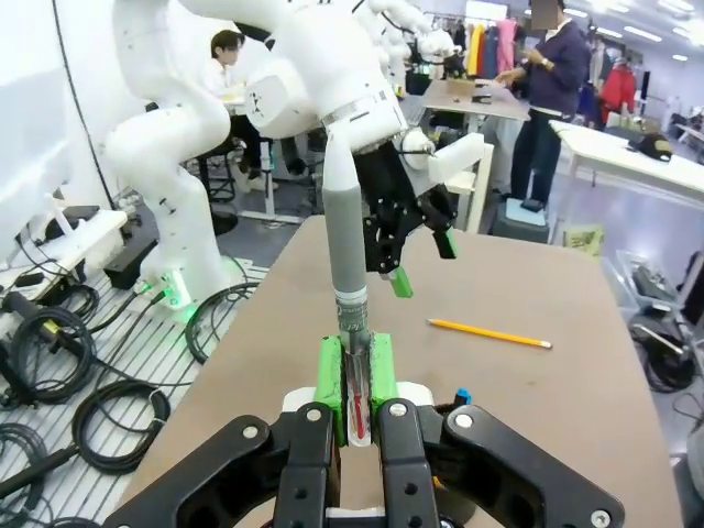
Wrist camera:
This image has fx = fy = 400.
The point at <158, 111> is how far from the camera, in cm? 58
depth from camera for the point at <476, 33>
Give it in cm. 337
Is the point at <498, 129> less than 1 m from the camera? No
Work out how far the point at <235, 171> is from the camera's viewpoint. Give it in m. 2.88
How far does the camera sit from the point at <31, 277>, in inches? 28
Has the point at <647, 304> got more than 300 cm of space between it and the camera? No
